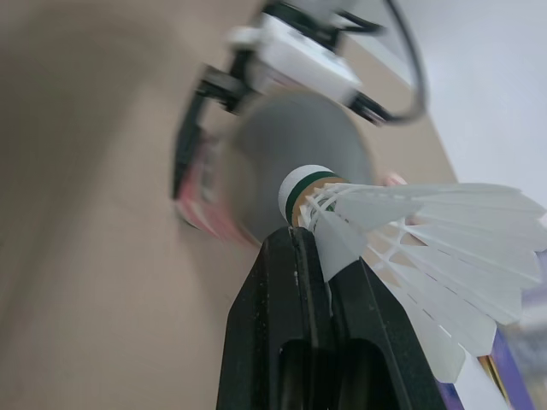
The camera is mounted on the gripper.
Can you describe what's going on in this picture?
A black gripper is holding a white shuttlecock with a green band around its base, close to the camera. Behind it, out of focus, is a round tube-like container next to another device with dark jaws, white parts and a dark cable. The surface below is a plain beige-brown.
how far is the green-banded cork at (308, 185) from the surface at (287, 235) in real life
about 2.9 cm
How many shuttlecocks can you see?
Just one.
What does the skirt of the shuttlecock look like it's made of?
It appears to be made of white feathers.
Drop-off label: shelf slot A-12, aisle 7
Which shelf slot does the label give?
Slot A-12.
